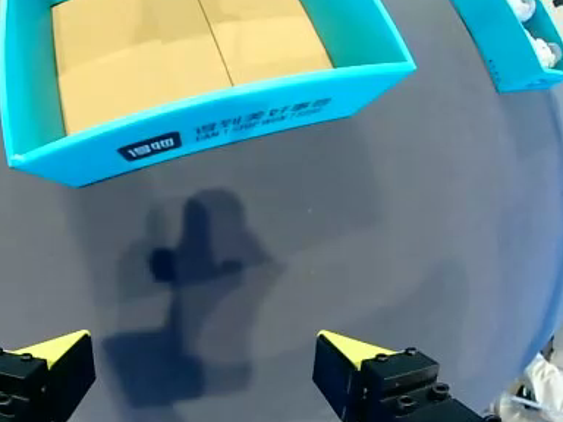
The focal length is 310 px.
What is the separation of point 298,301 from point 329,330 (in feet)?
0.202

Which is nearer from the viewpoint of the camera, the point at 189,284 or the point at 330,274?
the point at 189,284

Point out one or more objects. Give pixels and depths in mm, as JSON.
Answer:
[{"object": "empty box", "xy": [179, 37], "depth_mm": 337}]

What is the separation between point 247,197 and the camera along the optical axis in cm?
35.4

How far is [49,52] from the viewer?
271 millimetres

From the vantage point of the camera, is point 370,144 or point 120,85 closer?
point 120,85

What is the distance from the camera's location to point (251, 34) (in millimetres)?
363

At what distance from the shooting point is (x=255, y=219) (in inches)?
14.00

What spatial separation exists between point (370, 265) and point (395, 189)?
0.108 meters

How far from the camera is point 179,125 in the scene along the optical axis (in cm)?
23.4

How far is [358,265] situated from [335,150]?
148mm

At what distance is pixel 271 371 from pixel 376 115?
0.365 metres

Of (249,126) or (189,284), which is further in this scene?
(189,284)

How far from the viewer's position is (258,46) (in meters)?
0.364

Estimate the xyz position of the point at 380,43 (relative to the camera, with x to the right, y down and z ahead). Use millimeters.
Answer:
(114, -173, 283)

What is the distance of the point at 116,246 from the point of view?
0.311 metres

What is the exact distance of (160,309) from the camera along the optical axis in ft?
1.056

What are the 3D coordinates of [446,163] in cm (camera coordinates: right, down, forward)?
(26.8, -7.5, 44.3)
